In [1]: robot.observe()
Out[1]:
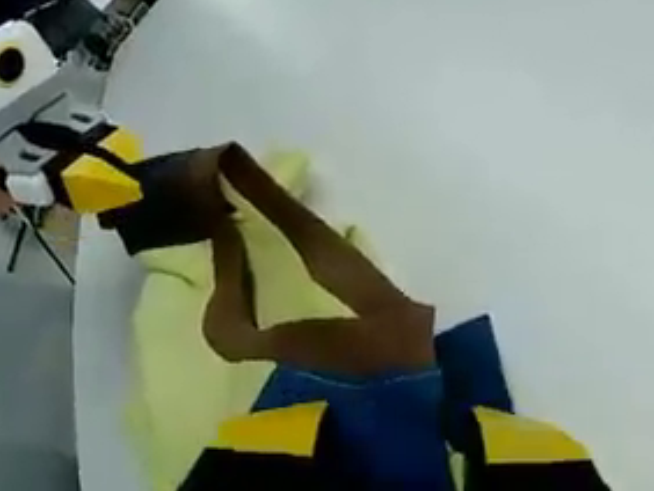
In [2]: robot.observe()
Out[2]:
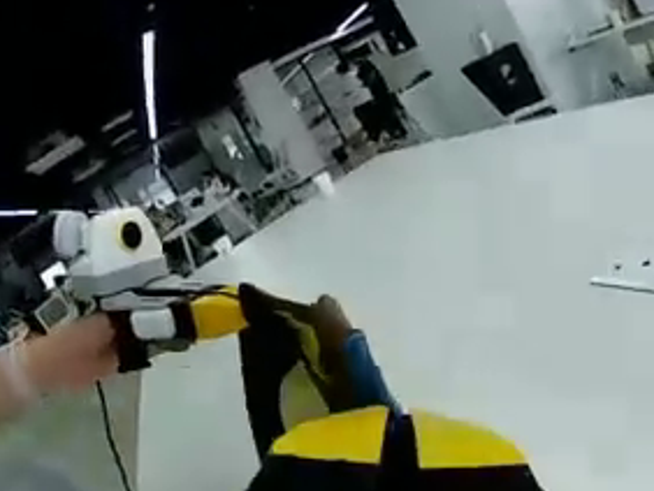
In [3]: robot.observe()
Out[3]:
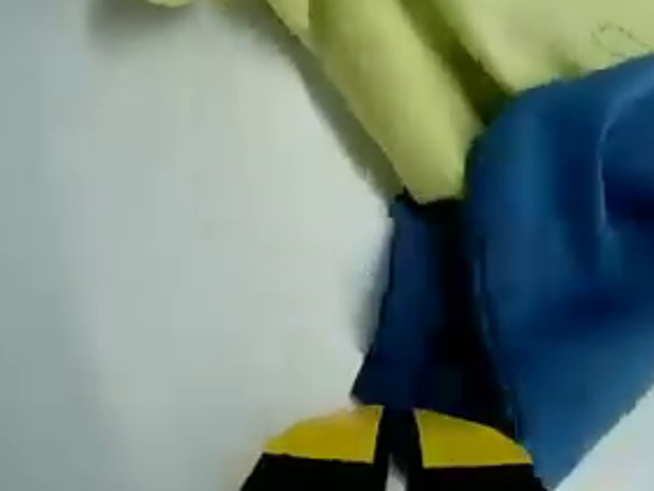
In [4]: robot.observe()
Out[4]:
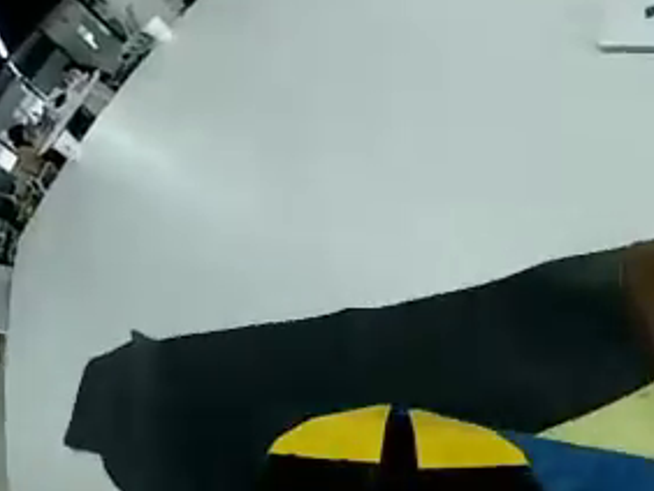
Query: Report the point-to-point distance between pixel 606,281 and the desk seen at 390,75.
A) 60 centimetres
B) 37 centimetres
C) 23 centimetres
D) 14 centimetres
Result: C) 23 centimetres
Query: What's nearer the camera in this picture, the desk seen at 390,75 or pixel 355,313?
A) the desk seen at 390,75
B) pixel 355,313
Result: B) pixel 355,313
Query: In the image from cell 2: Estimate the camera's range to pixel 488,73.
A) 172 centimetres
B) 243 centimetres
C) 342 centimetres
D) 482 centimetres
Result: B) 243 centimetres
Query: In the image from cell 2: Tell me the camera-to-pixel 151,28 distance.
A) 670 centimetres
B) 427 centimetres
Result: B) 427 centimetres
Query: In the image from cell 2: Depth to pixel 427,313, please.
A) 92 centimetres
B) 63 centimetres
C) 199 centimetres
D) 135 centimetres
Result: B) 63 centimetres
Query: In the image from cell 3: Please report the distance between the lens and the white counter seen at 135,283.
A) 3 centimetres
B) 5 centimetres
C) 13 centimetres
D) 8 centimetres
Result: C) 13 centimetres
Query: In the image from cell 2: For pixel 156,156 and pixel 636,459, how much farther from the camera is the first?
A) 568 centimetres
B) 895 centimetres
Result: A) 568 centimetres
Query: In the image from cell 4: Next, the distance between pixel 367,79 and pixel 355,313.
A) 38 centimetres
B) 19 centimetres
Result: B) 19 centimetres
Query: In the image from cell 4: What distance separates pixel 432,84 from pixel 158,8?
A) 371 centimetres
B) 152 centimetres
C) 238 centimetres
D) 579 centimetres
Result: D) 579 centimetres
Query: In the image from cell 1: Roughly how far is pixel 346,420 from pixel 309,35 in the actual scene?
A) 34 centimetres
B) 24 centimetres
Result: A) 34 centimetres
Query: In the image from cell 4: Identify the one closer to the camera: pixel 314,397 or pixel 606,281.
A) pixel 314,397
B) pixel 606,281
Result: B) pixel 606,281
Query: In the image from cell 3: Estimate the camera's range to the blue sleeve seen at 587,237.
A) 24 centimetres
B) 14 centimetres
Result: B) 14 centimetres
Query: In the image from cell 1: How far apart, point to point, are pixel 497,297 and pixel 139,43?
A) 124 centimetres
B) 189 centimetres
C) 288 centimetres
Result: A) 124 centimetres
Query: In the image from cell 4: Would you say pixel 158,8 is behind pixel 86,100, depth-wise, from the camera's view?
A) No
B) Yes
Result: B) Yes
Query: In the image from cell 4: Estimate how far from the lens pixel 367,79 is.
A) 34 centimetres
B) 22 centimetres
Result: A) 34 centimetres
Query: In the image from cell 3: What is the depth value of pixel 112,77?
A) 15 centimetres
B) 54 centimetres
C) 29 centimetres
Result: A) 15 centimetres
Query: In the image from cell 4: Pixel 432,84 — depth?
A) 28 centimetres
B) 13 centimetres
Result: A) 28 centimetres
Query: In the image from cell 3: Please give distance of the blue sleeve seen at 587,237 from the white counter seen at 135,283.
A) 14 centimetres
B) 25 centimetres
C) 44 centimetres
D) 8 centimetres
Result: A) 14 centimetres
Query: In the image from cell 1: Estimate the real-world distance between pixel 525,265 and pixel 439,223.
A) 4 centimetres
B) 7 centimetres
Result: A) 4 centimetres
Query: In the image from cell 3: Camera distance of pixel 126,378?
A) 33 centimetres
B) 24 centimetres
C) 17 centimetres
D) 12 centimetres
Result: D) 12 centimetres
